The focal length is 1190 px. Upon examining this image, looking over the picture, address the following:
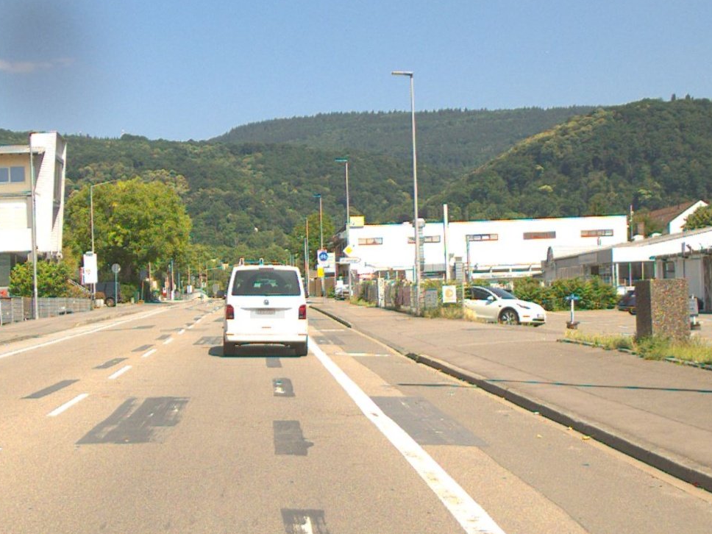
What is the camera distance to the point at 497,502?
8.61 meters

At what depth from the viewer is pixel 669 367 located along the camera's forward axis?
59.3ft

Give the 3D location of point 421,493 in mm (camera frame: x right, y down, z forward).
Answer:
(482, 1605, 8898)

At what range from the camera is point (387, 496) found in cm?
867

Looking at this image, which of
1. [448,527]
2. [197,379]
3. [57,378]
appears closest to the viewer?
[448,527]

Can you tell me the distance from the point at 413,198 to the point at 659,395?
3231cm

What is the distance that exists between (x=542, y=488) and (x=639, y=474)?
1146mm

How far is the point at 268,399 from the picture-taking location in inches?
641

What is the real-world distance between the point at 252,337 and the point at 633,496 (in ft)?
55.6

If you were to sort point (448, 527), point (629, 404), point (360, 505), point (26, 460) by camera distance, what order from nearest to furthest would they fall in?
point (448, 527)
point (360, 505)
point (26, 460)
point (629, 404)

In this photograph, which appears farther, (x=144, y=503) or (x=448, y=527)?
(x=144, y=503)

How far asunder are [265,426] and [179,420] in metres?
1.08

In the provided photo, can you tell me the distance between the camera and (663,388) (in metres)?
15.4

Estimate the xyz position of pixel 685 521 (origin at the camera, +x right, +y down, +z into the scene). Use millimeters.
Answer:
(2159, 1595, 8015)

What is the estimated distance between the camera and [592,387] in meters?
16.3

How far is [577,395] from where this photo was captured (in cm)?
1536

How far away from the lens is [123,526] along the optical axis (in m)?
7.55

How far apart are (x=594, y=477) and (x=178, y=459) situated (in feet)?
11.9

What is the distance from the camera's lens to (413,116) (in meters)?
47.2

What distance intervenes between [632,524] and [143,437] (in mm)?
5819

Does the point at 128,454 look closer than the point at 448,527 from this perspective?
No

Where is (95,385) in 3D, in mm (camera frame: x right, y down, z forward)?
(-4218, 1842, 18979)

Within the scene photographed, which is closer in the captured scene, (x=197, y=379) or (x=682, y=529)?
(x=682, y=529)
